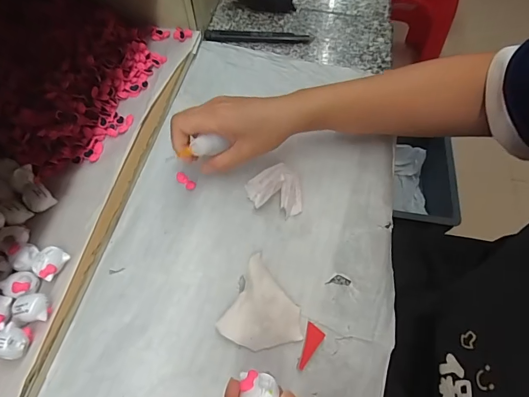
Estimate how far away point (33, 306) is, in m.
0.270
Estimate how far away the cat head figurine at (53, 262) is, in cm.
29.6
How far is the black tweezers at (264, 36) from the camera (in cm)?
47.1
